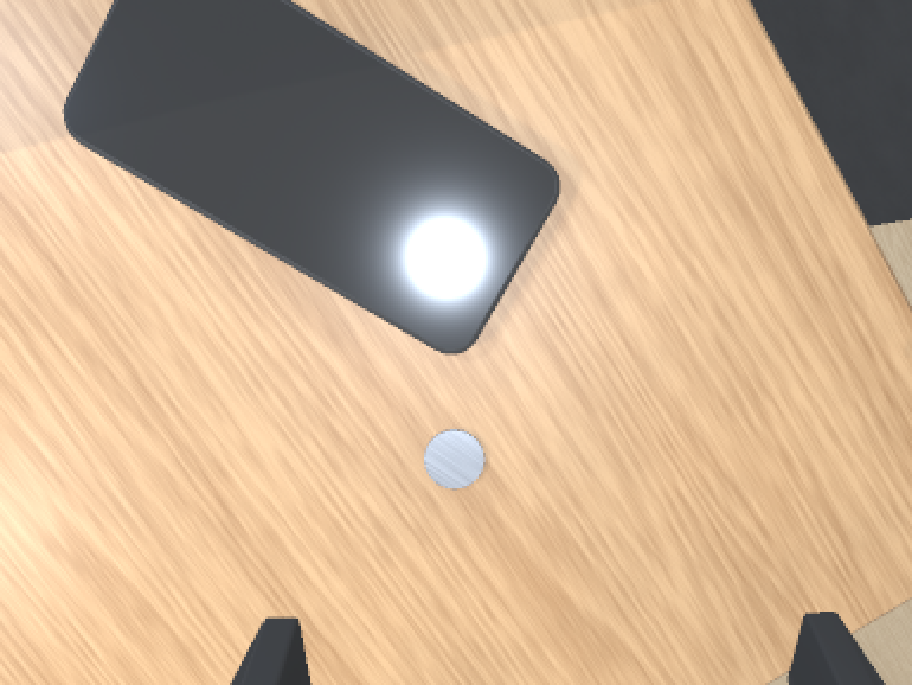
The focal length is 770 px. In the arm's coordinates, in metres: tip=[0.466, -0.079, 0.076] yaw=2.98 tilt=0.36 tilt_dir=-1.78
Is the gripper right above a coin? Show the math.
Coin: at (453, 458)
Going straight down, the gripper lands at: (521, 484)
Offset right in the picture ≈ -0.025 m
Offset up in the picture ≈ 0.011 m
Picture right, in the arm's axes = (cos(yaw), sin(yaw)) = (cos(2.98), sin(2.98)) = (-0.987, 0.161)
Picture up, in the arm's axes = (-sin(yaw), cos(yaw)) = (-0.161, -0.987)
Move = offset right × picture right + offset up × picture up = -0.025 × (-0.987, 0.161) + 0.011 × (-0.161, -0.987) = (0.023, -0.015) m
Target = tip + move = (0.466, -0.079) + (0.023, -0.015) = (0.489, -0.094) m
Length of the move = √(0.023² + (-0.015)²) = 0.027 m
Lined up (within 0.02 m)? 0.027 ≥ 0.02, so no
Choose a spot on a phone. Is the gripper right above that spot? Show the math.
Phone: at (309, 145)
Going straight down, the gripper lands at: (521, 484)
Offset right in the picture ≈ -0.073 m
Offset up in the picture ≈ 0.122 m
Picture right, in the arm's axes = (cos(yaw), sin(yaw)) = (cos(2.98), sin(2.98)) = (-0.987, 0.161)
Picture up, in the arm's axes = (-sin(yaw), cos(yaw)) = (-0.161, -0.987)
Move = offset right × picture right + offset up × picture up = -0.073 × (-0.987, 0.161) + 0.122 × (-0.161, -0.987) = (0.052, -0.132) m
Target = tip + move = (0.466, -0.079) + (0.052, -0.132) = (0.518, -0.211) m
Length of the move = √(0.052² + (-0.132)²) = 0.142 m
Lined up (within 0.02 m)? 0.142 ≥ 0.02, so no
